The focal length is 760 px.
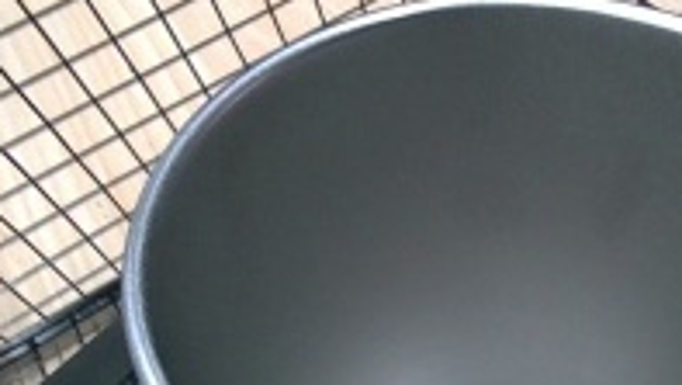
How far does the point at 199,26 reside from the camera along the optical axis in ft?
1.107

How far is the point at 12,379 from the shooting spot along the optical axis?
0.234 metres

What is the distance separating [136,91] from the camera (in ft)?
1.043

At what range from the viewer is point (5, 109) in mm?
329

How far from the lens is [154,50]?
333 mm

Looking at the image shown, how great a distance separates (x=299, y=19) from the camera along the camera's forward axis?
1.061 ft

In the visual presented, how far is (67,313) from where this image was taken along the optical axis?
9.59 inches

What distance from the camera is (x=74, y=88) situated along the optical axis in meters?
0.330
